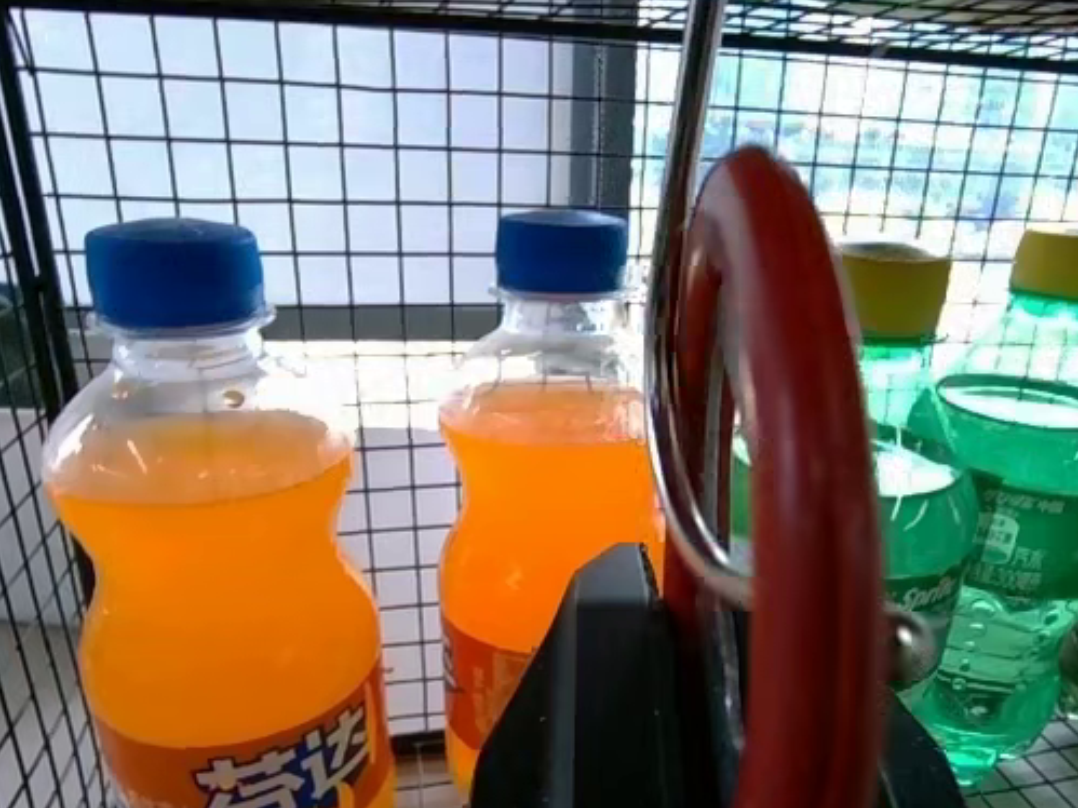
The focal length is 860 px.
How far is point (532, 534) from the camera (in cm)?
19.8
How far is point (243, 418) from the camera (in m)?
0.170
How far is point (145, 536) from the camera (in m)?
0.167
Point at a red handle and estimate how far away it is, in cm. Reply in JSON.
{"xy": [828, 610], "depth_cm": 5.1}
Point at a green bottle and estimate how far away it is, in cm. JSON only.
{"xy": [1029, 405], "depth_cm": 23.5}
